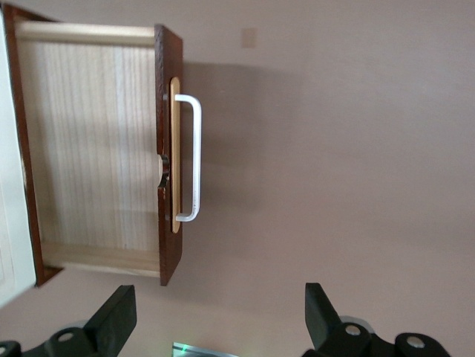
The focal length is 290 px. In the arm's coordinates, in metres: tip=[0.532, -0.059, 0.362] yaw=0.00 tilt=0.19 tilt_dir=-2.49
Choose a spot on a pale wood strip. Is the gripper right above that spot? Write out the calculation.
Pale wood strip: pixel (175, 156)
Where the gripper would land: (263, 154)
Gap right in the image ≈ -0.113 m
Gap up in the image ≈ 0.020 m
Image right, in the arm's axes = (cos(yaw), sin(yaw)) = (cos(0.00), sin(0.00)) = (1.000, 0.000)
Image up, in the arm's axes = (-sin(yaw), cos(yaw)) = (0.000, 1.000)
Move = gap right × image right + gap up × image up = -0.113 × (1.000, 0.000) + 0.020 × (0.000, 1.000) = (-0.113, 0.020) m
Goal = tip + move = (0.532, -0.059) + (-0.113, 0.020) = (0.419, -0.039) m
Distance to move = √((-0.113)² + 0.020²) = 0.115 m
Lined up (within 0.02 m)? 0.115 ≥ 0.02, so no
